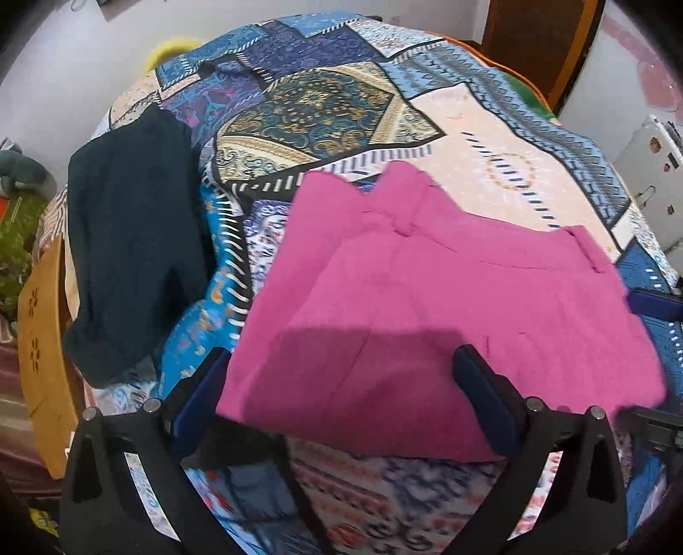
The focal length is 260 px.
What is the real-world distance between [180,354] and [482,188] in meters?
0.290

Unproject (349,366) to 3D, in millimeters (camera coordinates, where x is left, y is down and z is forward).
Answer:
(-3, 40, 112)

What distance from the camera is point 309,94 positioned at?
24.4 centimetres

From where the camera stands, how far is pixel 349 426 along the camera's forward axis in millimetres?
102

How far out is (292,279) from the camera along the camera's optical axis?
13.2 cm

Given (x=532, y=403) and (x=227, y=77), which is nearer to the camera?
(x=532, y=403)

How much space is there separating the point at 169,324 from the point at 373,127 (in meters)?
0.272

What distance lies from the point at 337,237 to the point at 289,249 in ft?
0.091

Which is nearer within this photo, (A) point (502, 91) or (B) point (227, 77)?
(A) point (502, 91)

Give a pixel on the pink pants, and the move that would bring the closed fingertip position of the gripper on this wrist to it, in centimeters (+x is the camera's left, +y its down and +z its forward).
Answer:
(444,307), offset (-5.1, -1.9, -0.6)

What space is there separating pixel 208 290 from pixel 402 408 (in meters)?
0.139

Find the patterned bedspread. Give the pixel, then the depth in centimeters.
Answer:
(503, 170), 21.8 centimeters

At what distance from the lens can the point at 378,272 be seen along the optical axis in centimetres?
13.5

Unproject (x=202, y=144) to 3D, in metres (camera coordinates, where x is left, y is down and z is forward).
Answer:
(0.176, -0.165, 0.268)

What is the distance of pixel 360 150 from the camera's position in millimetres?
228

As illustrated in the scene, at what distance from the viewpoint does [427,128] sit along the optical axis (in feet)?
0.836

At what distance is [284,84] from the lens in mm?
262

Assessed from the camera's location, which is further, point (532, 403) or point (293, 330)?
point (293, 330)

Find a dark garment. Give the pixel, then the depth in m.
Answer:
(132, 239), 0.176 m

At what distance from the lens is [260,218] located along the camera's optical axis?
0.615ft
